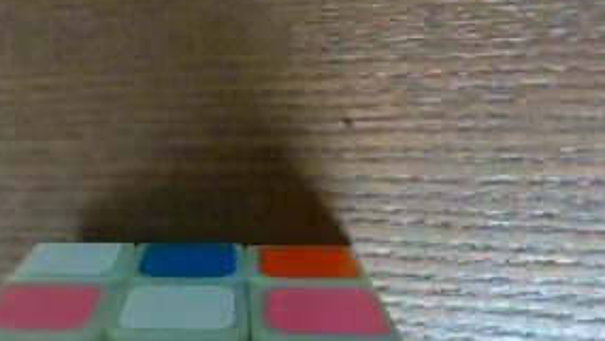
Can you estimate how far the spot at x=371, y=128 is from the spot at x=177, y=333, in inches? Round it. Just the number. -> 2
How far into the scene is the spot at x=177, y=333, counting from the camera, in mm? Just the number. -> 87
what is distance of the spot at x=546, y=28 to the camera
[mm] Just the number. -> 118
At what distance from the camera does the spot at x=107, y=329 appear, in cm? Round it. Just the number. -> 9
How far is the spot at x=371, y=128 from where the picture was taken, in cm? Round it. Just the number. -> 12
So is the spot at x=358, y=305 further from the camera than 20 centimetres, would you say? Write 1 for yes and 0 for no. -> 0
